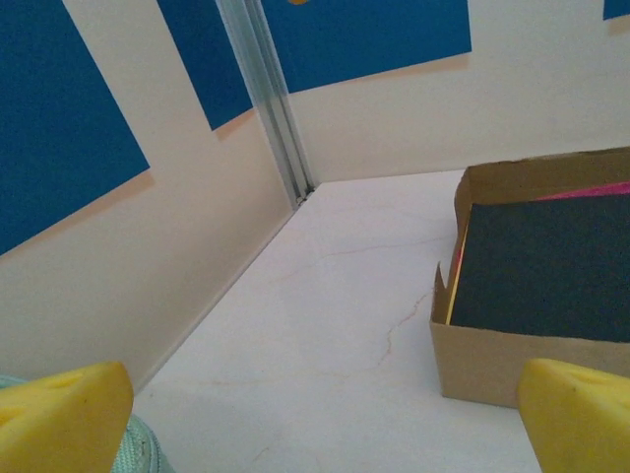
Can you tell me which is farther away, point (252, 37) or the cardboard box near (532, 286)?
point (252, 37)

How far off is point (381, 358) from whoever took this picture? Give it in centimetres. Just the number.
26.5

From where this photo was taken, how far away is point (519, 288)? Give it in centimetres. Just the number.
26.0

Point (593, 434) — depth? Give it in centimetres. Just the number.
6.9

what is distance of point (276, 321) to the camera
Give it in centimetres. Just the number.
33.1

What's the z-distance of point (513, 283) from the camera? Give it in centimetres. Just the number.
26.6

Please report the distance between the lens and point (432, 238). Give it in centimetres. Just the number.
37.0

